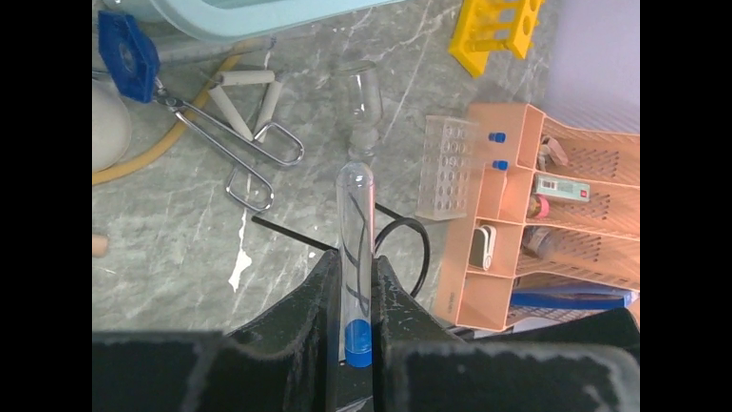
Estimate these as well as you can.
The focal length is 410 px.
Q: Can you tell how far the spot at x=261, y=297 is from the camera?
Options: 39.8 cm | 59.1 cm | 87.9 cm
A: 39.8 cm
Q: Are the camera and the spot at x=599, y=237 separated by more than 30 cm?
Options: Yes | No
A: Yes
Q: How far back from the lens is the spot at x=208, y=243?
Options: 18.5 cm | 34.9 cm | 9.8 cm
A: 34.9 cm
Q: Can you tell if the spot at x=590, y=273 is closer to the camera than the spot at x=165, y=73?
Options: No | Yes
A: No
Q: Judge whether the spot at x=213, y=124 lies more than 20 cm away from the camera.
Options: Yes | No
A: Yes
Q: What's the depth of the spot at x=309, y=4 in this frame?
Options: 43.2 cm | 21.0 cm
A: 21.0 cm
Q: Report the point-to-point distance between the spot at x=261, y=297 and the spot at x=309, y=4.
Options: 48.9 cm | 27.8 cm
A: 27.8 cm
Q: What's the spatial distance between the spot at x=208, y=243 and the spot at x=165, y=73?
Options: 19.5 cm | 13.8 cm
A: 13.8 cm
